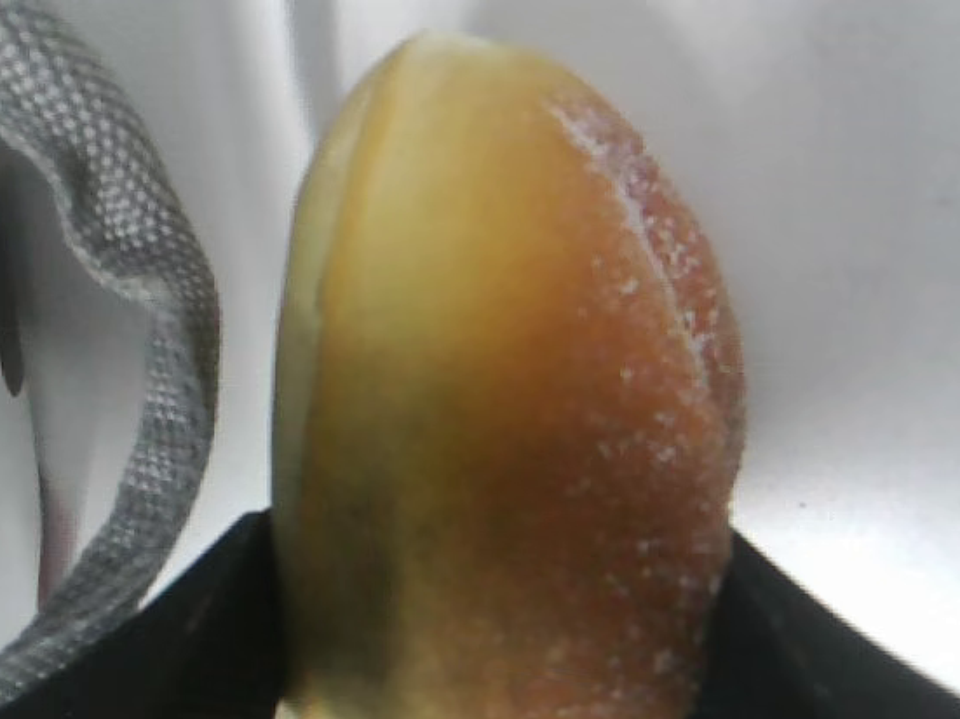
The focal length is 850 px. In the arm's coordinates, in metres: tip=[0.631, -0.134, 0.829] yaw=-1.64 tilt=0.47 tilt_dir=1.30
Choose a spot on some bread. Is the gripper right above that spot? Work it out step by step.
Bread: at (514, 472)
Going straight down, the gripper lands at: (475, 565)
Gap right in the picture: about 0.015 m
Gap up in the picture: about 0.028 m
Picture right, in the arm's axes = (cos(yaw), sin(yaw)) = (cos(-1.64), sin(-1.64)) = (-0.069, -0.998)
Picture up, in the arm's axes = (-sin(yaw), cos(yaw)) = (0.998, -0.069)
Move = gap right * picture right + gap up * picture up = 0.015 * (-0.069, -0.998) + 0.028 * (0.998, -0.069) = (0.027, -0.017) m
Target = tip + move = (0.631, -0.134) + (0.027, -0.017) = (0.658, -0.151) m
Length of the move = sqrt(0.027^2 + (-0.017)^2) = 0.032 m
Lined up (within 0.02 m)? 0.032 >= 0.02, so no
